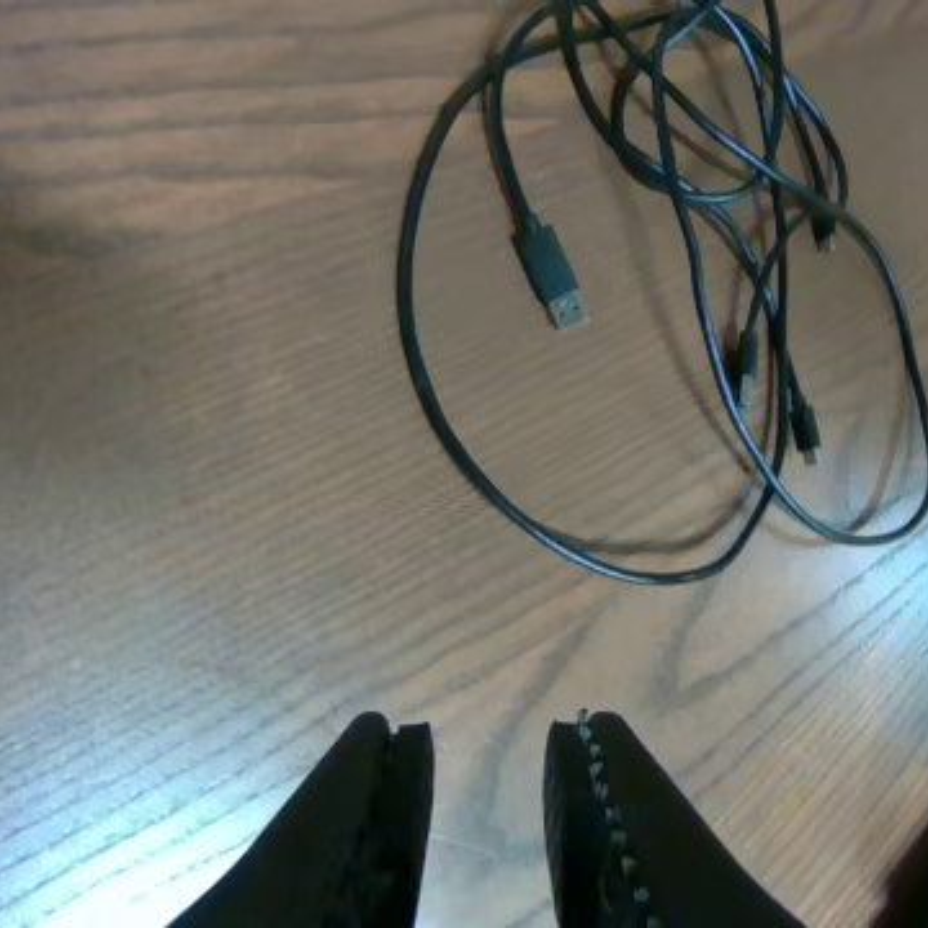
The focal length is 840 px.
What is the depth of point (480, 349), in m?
0.310
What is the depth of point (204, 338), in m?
0.259
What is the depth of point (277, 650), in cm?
25.7
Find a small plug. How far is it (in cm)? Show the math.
Location: (550, 274)
Opposite edges: (525, 225), (576, 326)
Apparent size = sqrt((576 - 525)**2 + (326 - 225)**2) = 113 px
Physical size ~ 4.4 cm
Depth = focal length * physical size / apparent size = 840 * 4.4 / 113 = 32.7 cm
